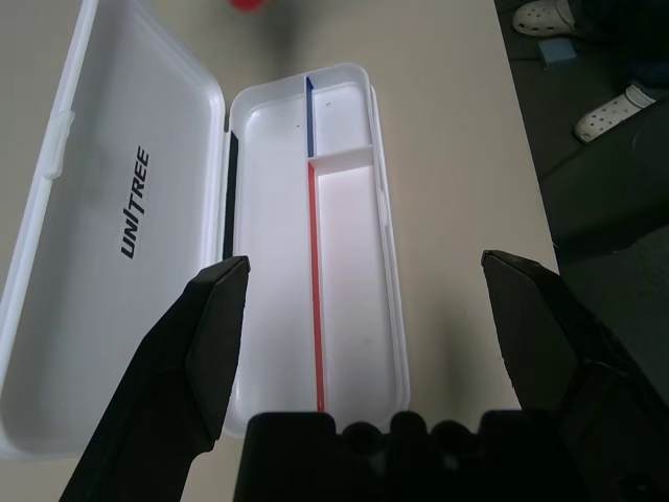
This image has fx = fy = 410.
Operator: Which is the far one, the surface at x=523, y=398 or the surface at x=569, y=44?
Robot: The surface at x=569, y=44.
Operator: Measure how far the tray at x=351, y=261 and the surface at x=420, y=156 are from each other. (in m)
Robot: Approximately 0.07 meters.
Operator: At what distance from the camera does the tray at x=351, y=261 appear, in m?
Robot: Approximately 0.20 meters.
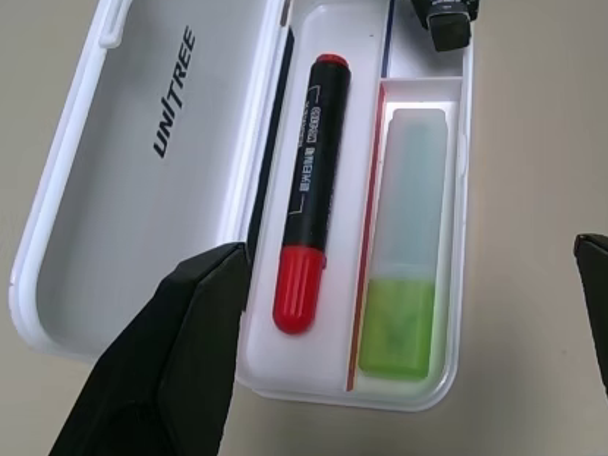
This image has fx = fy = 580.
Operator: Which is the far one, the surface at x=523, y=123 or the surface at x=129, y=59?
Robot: The surface at x=523, y=123.
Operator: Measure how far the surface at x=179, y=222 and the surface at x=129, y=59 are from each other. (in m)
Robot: Approximately 0.06 meters.
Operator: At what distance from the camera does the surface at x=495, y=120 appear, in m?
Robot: Approximately 0.24 meters.
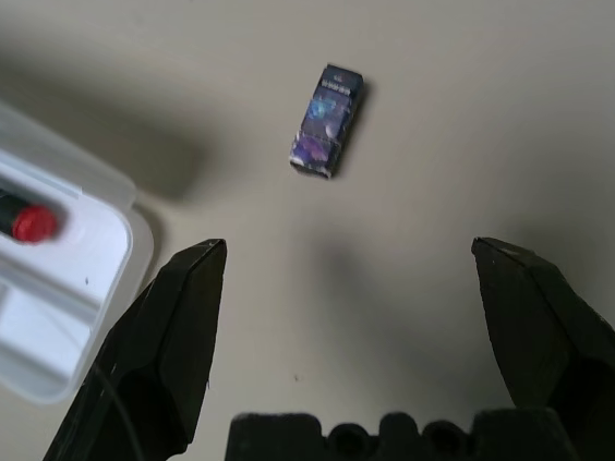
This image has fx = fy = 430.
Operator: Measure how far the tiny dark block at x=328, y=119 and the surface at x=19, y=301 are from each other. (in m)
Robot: Approximately 0.16 meters.
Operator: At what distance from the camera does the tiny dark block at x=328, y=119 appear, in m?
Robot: Approximately 0.16 meters.
